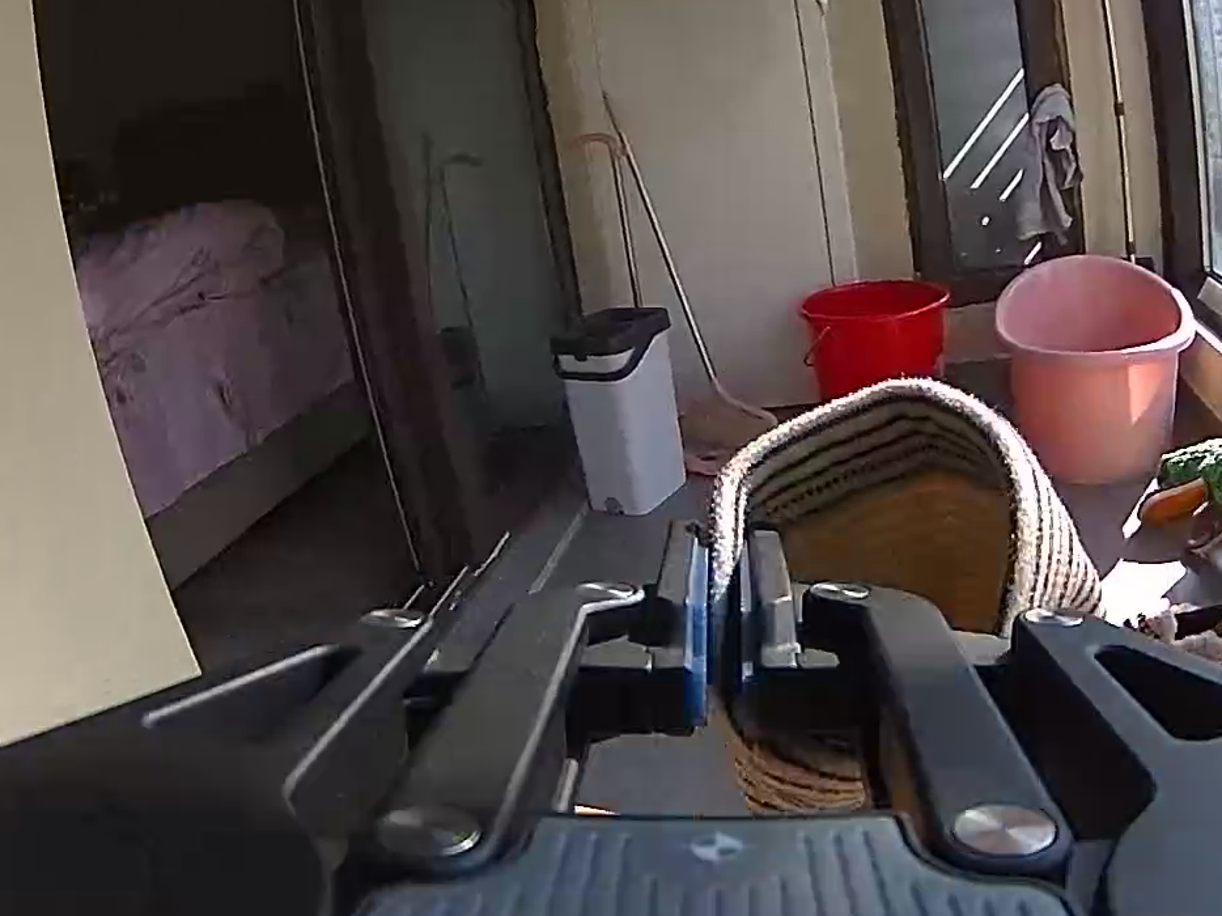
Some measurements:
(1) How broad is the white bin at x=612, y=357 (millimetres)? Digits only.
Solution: 222
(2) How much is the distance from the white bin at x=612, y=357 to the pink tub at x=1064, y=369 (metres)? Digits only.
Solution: 0.862
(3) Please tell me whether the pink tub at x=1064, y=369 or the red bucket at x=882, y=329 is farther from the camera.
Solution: red bucket
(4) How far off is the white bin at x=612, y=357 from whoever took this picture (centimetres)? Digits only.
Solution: 187.9
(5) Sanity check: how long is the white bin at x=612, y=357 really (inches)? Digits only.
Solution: 16.5
